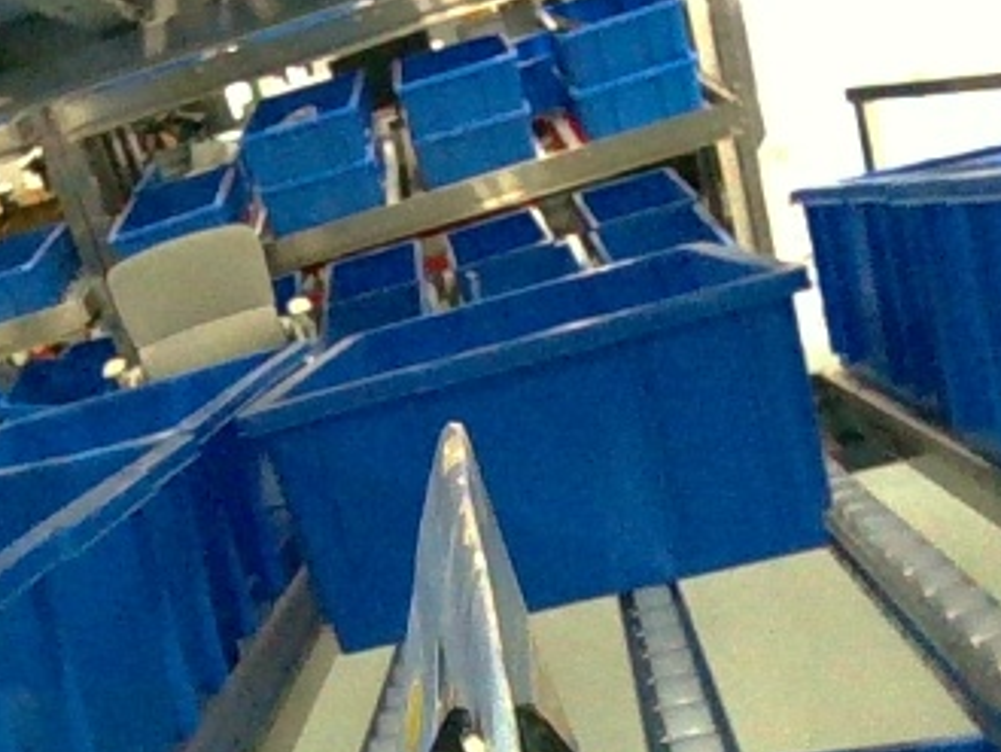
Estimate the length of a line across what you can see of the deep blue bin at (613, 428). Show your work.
Physical size: about 32.2 cm
Edge pixels: (292, 505), (807, 383)
Size in the image = sqrt((807 - 292)^2 + (505 - 383)^2) = 529 px
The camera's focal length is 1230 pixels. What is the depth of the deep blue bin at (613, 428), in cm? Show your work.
Depth = focal length * physical size / size in the image = 1230 * 32.2 / 529 = 74.9 cm
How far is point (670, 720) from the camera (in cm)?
58.8
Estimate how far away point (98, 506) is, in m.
0.56
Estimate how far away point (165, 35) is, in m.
1.08
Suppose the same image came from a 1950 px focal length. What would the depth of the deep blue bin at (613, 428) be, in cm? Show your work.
Depth = focal length * physical size / size in the image = 1950 * 32.2 / 529 = 118.7 cm
